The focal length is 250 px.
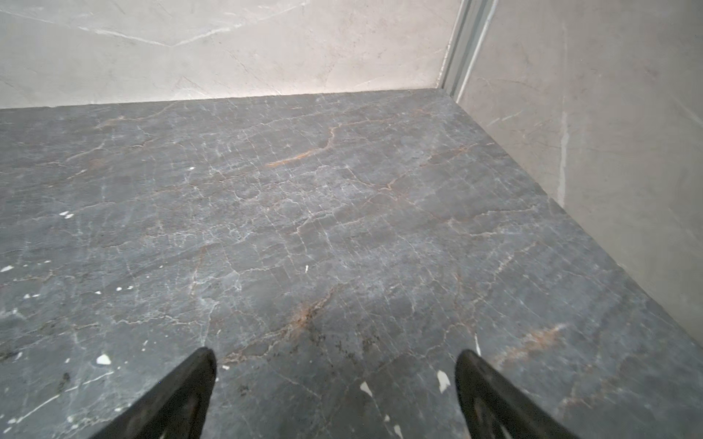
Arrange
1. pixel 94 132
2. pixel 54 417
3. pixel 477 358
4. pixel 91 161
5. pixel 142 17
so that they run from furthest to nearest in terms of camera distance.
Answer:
pixel 142 17 > pixel 94 132 > pixel 91 161 > pixel 54 417 > pixel 477 358

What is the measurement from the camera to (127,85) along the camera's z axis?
37.1 cm

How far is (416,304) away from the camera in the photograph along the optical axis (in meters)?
0.180

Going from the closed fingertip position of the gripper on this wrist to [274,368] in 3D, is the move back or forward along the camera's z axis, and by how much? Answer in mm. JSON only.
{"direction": "forward", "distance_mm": 58}

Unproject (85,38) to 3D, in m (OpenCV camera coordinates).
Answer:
(-0.337, -0.230, 0.331)

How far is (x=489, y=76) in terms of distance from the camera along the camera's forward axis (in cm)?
38.1

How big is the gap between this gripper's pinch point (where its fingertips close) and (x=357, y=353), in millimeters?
73

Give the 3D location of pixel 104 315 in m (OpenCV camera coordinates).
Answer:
(-0.159, 0.061, 0.169)

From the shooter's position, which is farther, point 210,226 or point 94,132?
point 94,132

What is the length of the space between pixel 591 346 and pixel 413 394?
12.8 cm

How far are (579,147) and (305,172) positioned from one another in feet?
1.009

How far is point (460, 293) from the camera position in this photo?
18.6 cm

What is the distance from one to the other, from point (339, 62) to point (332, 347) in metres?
0.399

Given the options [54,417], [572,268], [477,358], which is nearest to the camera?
[477,358]

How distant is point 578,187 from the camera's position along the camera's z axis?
0.277m

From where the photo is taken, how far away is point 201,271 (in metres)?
0.192

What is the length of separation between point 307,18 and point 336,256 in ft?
1.129

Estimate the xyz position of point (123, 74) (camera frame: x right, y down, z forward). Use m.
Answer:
(-0.313, -0.202, 0.363)

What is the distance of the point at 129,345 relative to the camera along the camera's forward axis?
0.157 meters

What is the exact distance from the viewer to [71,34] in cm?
32.6

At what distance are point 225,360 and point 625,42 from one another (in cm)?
42.5

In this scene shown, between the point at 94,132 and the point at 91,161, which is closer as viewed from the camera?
the point at 91,161

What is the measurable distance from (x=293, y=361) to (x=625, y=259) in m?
0.315

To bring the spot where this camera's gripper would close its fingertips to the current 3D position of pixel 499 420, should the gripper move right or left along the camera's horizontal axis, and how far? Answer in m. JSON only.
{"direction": "right", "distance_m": 0.048}

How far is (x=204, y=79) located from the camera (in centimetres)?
38.4

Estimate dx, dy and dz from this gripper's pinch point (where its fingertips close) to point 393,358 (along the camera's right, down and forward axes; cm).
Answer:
(3.7, 3.2, 6.3)

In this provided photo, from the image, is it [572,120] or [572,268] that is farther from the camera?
[572,120]
